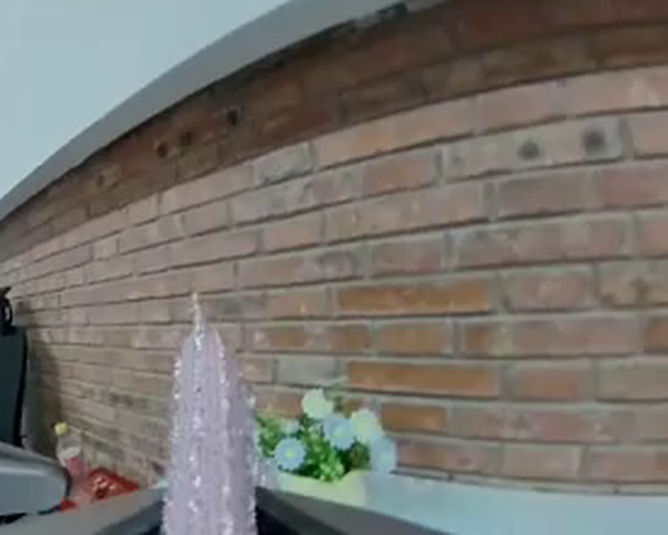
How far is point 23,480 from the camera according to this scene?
131 millimetres

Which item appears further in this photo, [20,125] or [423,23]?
[20,125]

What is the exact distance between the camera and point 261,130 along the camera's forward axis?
62.3 centimetres

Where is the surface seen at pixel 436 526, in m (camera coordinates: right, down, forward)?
(0.146, 0.315, 0.411)

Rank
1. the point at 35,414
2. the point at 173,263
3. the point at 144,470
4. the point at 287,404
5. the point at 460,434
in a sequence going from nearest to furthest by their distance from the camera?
1. the point at 460,434
2. the point at 287,404
3. the point at 173,263
4. the point at 144,470
5. the point at 35,414

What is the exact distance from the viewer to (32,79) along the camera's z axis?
0.70m

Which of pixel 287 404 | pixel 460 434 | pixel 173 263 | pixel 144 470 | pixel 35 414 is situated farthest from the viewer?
pixel 35 414

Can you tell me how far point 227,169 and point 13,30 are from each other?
0.91 m

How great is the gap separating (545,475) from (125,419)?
93.6 cm

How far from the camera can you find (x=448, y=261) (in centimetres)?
52.4

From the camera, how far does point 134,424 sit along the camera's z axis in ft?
2.64

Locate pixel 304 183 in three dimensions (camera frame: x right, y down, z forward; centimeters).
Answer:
(-4.4, -13.5, 59.8)

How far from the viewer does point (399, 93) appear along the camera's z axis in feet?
1.75

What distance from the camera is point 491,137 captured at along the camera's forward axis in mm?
495

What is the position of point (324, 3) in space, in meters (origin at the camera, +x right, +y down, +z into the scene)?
(0.005, -0.347, 0.453)

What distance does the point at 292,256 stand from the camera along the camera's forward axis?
2.011 feet

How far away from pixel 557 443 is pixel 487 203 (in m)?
0.33

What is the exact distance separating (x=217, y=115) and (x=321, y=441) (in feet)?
1.93

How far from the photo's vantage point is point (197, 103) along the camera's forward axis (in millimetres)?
671

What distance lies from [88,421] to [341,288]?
92.8 cm

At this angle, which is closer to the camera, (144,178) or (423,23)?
(423,23)

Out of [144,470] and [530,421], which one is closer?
[530,421]

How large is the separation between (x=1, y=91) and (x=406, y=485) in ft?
4.73
